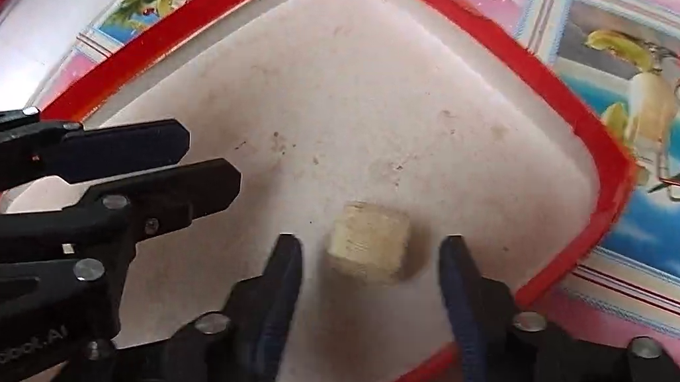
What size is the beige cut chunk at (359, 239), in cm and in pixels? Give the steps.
Real size ~ 2.4 cm
Endpoints: (331, 234), (405, 249)
Apparent size = sqrt((405 - 331)**2 + (249 - 234)**2) = 76 px
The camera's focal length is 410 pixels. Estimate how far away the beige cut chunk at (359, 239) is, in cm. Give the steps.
Distance from the camera = focal length * real size / apparent size = 410 * 2.4 / 76 = 12.9 cm
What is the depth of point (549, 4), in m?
0.192
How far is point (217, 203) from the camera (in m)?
0.129
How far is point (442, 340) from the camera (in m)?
0.124
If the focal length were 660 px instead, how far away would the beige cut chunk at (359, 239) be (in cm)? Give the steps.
Distance from the camera = focal length * real size / apparent size = 660 * 2.4 / 76 = 20.8 cm
